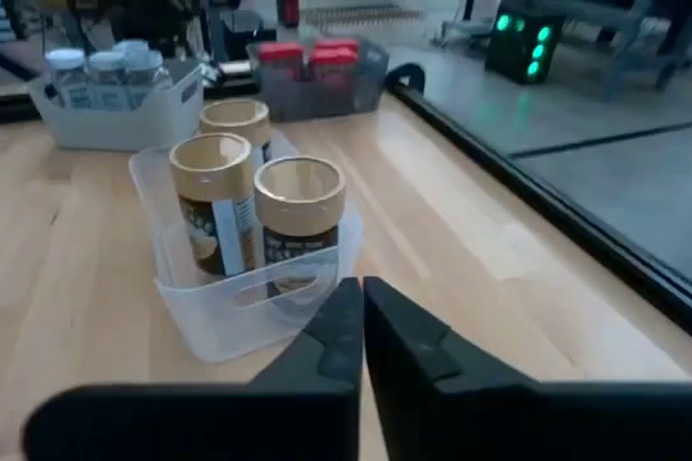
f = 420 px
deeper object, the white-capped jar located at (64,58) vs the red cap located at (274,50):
The red cap.
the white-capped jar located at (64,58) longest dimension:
73 millimeters.
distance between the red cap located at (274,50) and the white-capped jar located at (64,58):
270 millimeters.
